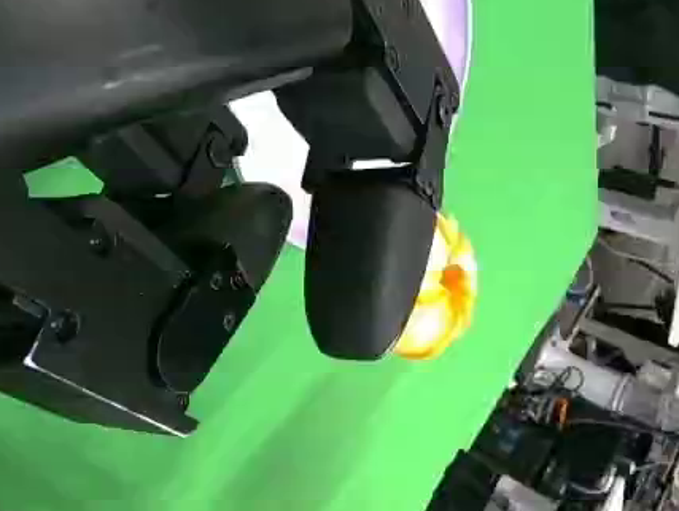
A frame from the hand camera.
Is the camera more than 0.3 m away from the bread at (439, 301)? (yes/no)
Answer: Yes
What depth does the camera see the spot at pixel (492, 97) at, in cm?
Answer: 48.2 cm
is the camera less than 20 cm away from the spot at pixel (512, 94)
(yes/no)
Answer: No
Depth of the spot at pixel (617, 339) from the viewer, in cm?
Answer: 292.6 cm
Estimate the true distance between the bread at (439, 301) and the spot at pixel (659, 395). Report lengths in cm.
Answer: 256.8 cm
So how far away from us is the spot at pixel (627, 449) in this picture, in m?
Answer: 2.893 m
